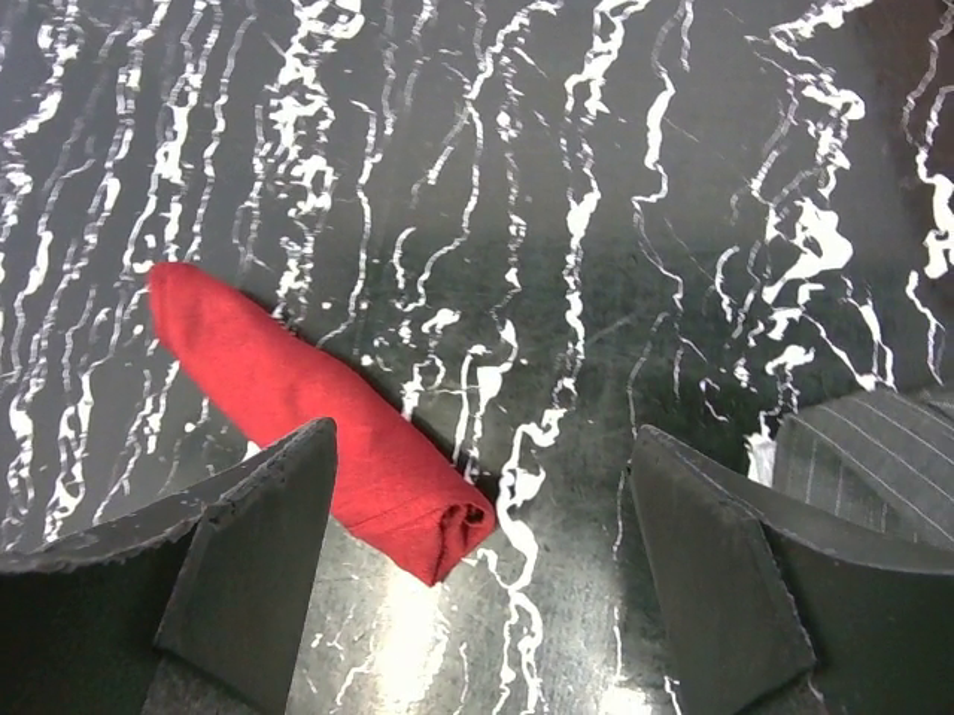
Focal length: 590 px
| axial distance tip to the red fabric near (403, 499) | 0.056 m. |
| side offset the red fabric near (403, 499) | 0.038 m left. |
